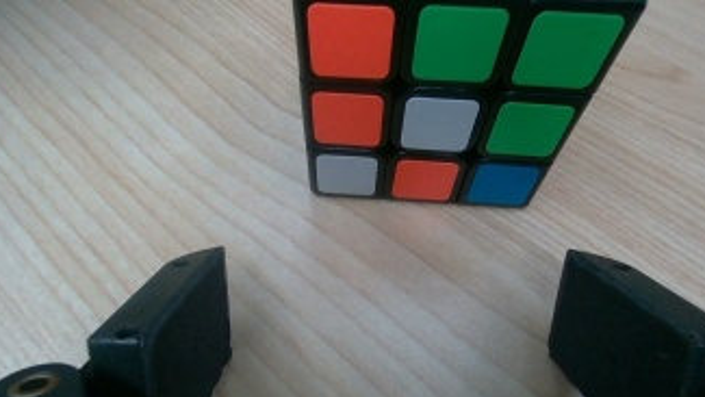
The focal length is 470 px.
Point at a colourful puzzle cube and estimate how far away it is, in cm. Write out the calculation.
Pixel: (447, 83)
Edge pixels: (304, 104), (584, 104)
Span in the image = 584 - 304 = 280 px
True span ~ 5.4 cm
Distance from the camera = focal length * true span / span in the image = 470 * 5.4 / 280 = 9.1 cm
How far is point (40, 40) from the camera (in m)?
0.154
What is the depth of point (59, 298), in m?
0.110
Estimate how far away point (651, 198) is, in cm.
12.2
